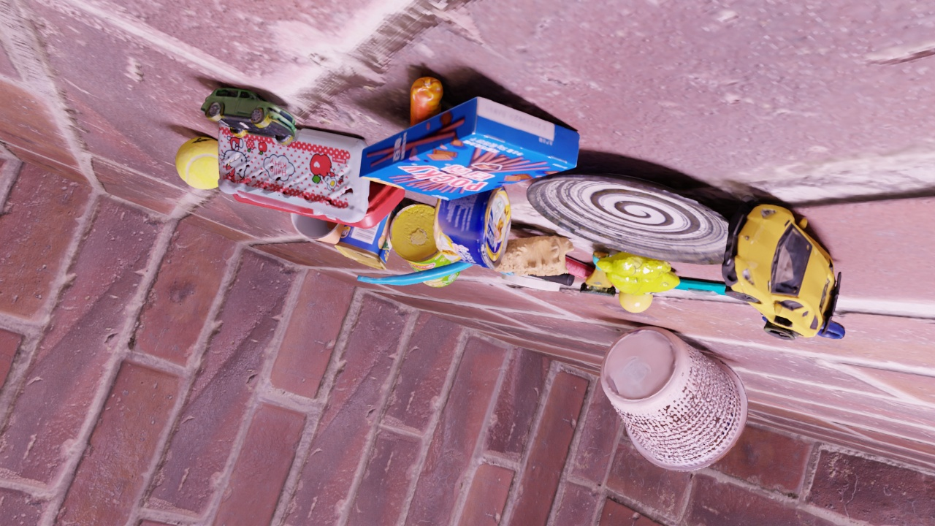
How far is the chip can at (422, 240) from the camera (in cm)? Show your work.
Edges: (403, 207), (441, 287)
Physical span parallel to the image plane ≈ 11.8 cm
Span in the image = √((441 − 403)² + (287 − 207)²) = 89 px
Focal length ≈ 670 px
Distance = focal length × physical span / span in the image = 670 × 11.8 / 89 = 88.8 cm
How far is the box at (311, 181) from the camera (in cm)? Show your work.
Edges: (219, 155), (404, 191)
Physical span parallel to the image plane ≈ 19.2 cm
Span in the image = √((404 − 219)² + (191 − 155)²) = 188 px
Distance = focal length × physical span / span in the image = 670 × 19.2 / 188 = 68.4 cm
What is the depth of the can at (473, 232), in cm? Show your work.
Edges: (491, 189), (491, 268)
Physical span parallel to the image plane ≈ 7.6 cm
Span in the image = 268 − 189 = 79 px
Distance = focal length × physical span / span in the image = 670 × 7.6 / 79 = 64.5 cm
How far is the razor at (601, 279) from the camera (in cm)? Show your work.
Edges: (597, 251), (597, 293)
Physical span parallel to the image plane ≈ 4.9 cm
Span in the image = 293 − 251 = 42 px
Distance = focal length × physical span / span in the image = 670 × 4.9 / 42 = 78.2 cm
